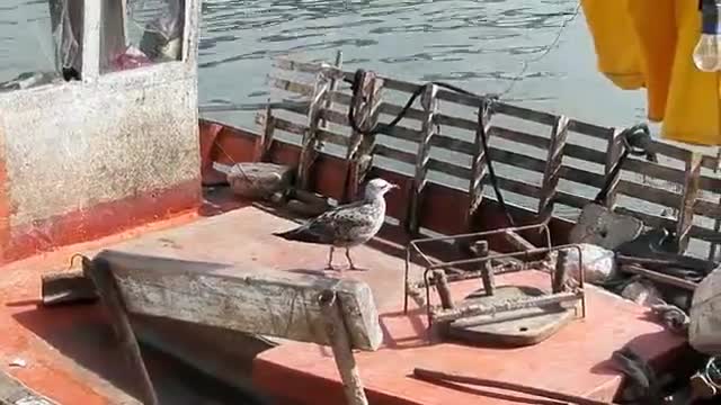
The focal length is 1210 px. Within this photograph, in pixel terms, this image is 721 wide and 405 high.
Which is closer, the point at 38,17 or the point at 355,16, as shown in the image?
the point at 38,17

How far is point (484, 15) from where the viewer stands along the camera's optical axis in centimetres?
1936

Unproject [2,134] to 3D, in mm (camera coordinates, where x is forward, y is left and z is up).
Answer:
(6195, 1826, 348)

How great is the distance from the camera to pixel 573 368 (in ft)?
14.9

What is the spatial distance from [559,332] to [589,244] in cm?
147

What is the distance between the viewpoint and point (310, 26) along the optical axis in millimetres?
18922

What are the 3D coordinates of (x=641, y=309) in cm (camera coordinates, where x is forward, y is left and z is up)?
(515, -119, -46)

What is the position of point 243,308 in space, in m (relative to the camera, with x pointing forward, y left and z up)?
(3.40, 0.33, -0.30)

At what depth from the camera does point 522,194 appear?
7.10 m

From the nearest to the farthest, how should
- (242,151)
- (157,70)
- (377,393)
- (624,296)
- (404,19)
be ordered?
(377,393)
(624,296)
(157,70)
(242,151)
(404,19)

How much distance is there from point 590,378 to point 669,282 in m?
1.48

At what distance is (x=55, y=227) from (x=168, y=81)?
1.04 m

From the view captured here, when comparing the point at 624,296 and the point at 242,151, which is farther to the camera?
the point at 242,151

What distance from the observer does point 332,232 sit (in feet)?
19.6

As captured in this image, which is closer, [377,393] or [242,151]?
[377,393]

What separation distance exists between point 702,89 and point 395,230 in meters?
4.52

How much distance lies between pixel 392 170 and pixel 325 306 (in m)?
5.18

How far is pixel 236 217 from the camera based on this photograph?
6.66 m

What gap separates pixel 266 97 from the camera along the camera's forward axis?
14.2 meters

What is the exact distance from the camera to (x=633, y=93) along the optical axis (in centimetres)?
1429

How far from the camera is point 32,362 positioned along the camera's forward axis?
547 cm

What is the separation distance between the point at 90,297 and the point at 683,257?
9.70ft

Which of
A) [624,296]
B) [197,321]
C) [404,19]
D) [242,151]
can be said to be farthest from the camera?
[404,19]
